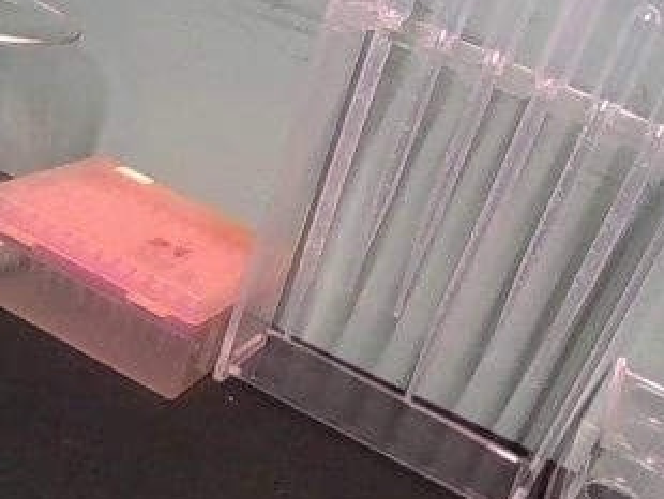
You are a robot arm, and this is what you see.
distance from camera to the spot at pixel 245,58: 43 centimetres
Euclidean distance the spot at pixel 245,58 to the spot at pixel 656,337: 24 centimetres
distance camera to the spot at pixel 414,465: 39 centimetres
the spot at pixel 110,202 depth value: 41 centimetres
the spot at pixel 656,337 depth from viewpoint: 39 centimetres
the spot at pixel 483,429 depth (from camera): 43 centimetres
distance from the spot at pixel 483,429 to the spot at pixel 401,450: 6 centimetres
